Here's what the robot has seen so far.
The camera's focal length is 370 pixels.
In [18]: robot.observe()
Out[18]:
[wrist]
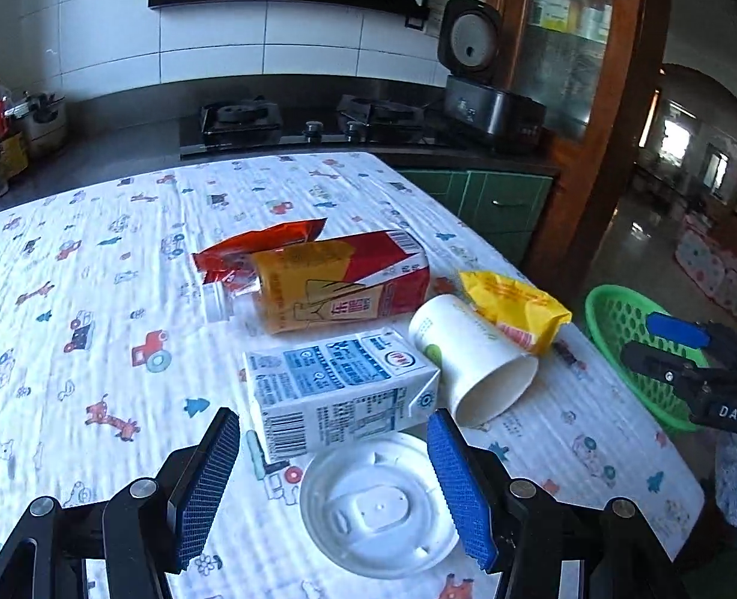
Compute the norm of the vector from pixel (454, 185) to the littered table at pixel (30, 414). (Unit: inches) About 38.1 inches
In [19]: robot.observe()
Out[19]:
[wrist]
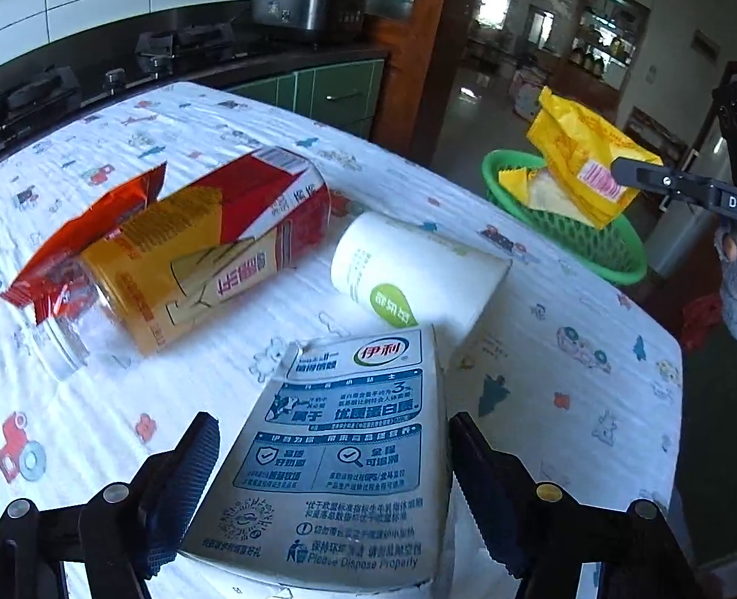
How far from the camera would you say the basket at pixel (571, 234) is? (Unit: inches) About 21.8 inches
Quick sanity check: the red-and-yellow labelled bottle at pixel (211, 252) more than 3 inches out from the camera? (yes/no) Yes
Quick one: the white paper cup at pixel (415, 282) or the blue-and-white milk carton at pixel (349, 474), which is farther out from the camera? The white paper cup
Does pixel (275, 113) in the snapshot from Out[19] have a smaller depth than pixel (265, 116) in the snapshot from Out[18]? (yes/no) Yes
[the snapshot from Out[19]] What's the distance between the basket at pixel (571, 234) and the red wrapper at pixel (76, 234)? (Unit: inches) About 25.4 inches
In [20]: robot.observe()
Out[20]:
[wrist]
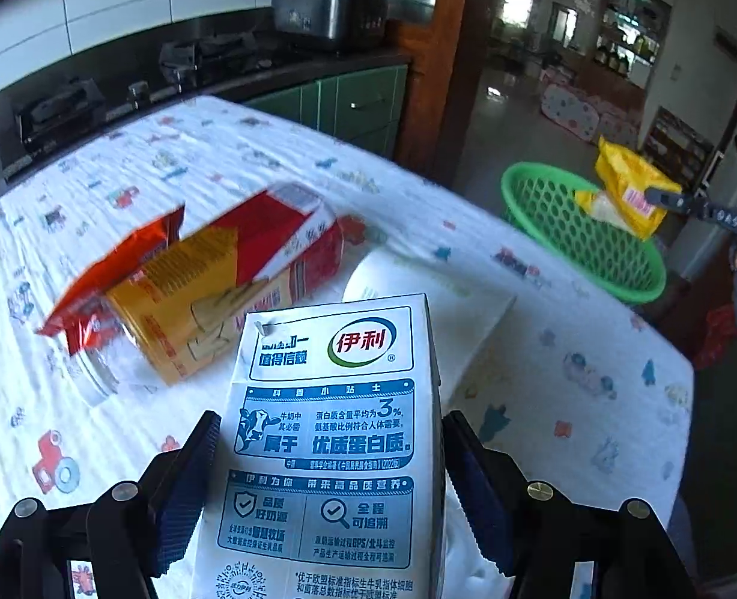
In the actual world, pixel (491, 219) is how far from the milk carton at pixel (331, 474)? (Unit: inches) About 12.4 inches
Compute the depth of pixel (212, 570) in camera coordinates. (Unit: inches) About 2.8 inches
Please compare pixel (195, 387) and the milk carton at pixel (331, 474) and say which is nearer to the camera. The milk carton at pixel (331, 474)
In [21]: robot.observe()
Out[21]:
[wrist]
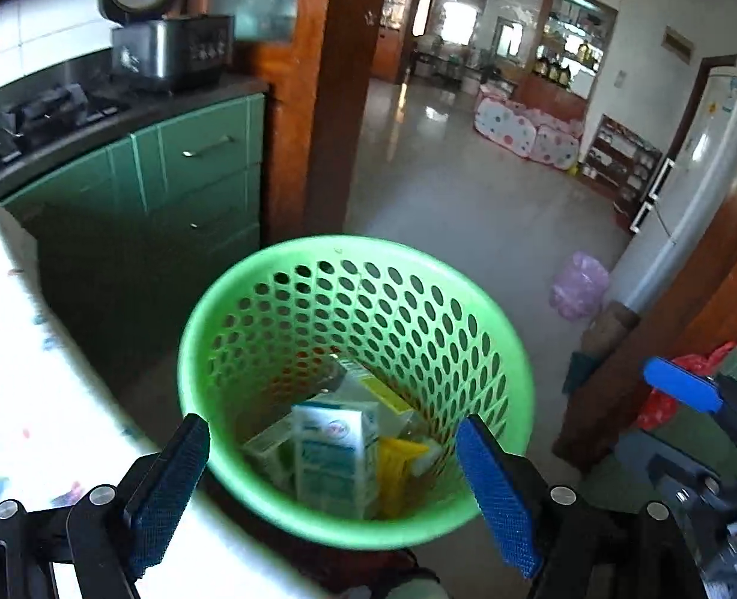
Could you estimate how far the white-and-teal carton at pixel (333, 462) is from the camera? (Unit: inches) About 11.1 inches
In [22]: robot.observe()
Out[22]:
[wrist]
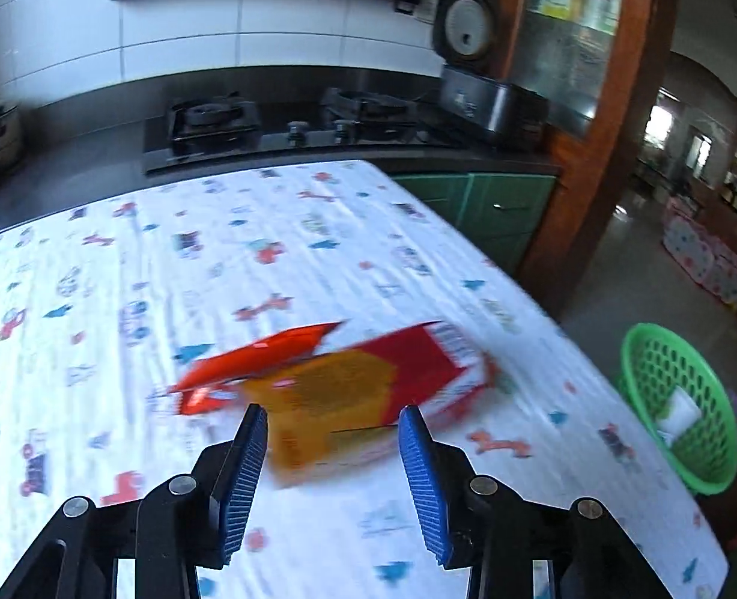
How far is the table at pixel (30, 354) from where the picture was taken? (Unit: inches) About 8.6 inches
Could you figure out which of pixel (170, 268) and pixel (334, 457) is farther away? Pixel (170, 268)
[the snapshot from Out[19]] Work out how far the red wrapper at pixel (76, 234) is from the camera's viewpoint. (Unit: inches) About 5.3 inches
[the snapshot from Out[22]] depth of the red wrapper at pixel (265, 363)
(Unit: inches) About 7.3 inches
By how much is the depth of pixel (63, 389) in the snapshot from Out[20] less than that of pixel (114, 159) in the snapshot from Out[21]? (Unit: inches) 15.6 inches
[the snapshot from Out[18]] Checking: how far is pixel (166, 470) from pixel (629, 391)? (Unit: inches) About 15.5 inches
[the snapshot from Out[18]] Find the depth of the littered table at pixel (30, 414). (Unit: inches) About 7.2 inches
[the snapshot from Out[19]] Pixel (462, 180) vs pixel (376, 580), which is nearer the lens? Pixel (376, 580)
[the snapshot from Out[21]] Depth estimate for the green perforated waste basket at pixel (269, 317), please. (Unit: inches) About 13.6 inches
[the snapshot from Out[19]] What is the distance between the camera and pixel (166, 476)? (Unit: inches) About 2.7 inches
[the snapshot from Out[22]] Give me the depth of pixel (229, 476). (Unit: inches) About 3.0 inches
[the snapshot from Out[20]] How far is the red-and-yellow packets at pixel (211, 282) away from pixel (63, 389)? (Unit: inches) About 5.3 inches
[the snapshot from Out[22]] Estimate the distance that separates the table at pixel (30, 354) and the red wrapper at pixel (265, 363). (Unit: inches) About 9.4 inches
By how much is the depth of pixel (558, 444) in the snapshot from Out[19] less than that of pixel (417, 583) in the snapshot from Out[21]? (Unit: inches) 2.8 inches
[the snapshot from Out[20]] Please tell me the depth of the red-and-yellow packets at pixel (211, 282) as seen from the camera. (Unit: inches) About 6.8 inches
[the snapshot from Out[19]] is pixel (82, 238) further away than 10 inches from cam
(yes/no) No
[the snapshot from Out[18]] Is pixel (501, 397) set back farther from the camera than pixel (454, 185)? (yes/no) No
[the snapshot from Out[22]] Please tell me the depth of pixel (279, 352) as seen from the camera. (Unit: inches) About 7.5 inches
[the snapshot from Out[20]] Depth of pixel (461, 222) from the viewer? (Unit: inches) About 13.2 inches
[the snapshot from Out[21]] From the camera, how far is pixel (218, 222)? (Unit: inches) About 37.6 inches
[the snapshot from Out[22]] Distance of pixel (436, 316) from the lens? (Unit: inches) About 13.2 inches
